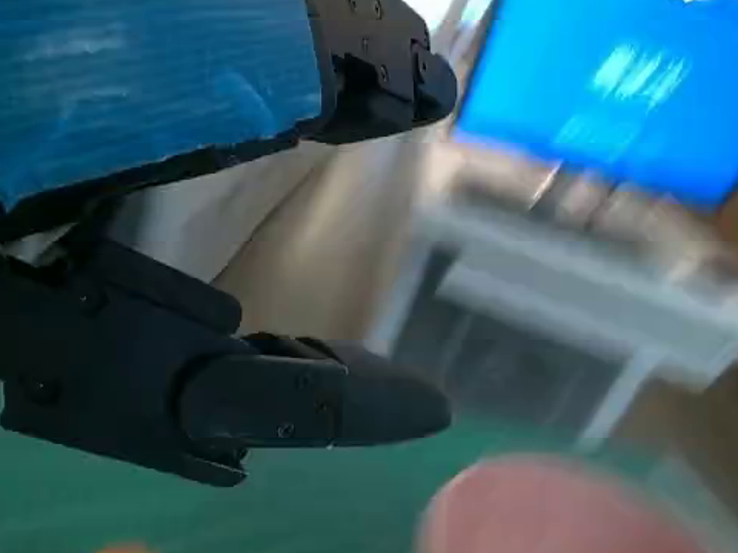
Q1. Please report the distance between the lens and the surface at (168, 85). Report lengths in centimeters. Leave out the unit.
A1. 6.2

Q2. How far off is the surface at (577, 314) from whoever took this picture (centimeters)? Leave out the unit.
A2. 105.5

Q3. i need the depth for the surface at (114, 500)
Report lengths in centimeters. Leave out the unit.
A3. 33.0

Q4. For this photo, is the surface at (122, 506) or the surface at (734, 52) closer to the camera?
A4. surface at (122, 506)

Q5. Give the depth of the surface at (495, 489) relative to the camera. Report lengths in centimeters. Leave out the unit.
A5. 32.8

